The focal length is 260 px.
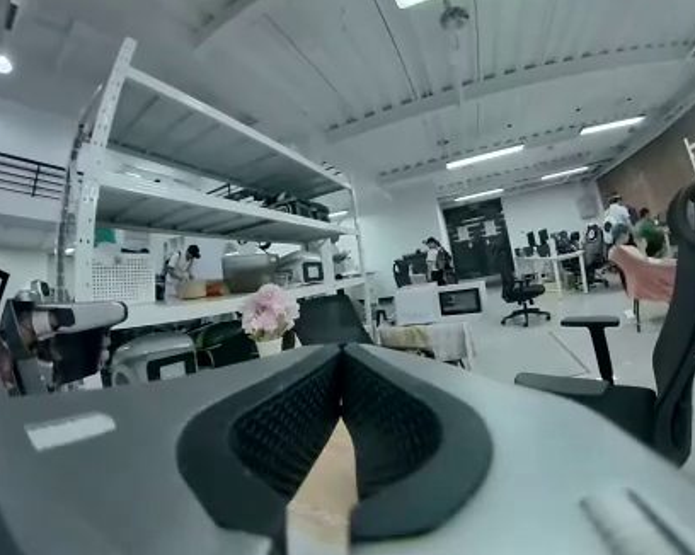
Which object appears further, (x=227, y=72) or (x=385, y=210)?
(x=385, y=210)

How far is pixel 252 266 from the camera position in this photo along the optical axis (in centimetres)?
162.6

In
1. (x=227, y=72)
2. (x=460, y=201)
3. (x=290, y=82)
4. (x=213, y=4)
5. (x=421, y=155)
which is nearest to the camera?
(x=213, y=4)

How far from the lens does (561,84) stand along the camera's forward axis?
2.031m

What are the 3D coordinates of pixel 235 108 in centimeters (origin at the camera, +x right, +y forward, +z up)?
(-120.0, 219.7, 173.7)

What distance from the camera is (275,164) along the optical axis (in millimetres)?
1576

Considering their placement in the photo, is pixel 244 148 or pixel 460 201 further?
pixel 460 201

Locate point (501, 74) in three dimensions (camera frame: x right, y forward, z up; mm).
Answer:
(1707, 1966, 2088)

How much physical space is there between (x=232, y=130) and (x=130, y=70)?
0.553m

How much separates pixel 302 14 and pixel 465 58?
1.604 meters

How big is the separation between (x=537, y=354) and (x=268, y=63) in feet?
12.107

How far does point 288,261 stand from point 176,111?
1172mm

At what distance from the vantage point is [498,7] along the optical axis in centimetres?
114.3

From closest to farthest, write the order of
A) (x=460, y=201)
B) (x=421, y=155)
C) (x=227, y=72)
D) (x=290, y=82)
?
(x=227, y=72)
(x=290, y=82)
(x=421, y=155)
(x=460, y=201)

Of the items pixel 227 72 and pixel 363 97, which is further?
pixel 363 97

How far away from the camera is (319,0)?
112.1cm

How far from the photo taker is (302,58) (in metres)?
1.671

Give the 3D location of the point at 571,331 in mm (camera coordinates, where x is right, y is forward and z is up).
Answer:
(2530, 2475, -737)

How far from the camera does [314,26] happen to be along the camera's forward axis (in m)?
1.347

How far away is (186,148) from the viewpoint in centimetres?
119.9

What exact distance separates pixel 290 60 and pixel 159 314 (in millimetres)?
2183

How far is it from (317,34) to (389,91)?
3.503 feet

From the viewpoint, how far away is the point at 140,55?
120.4 centimetres
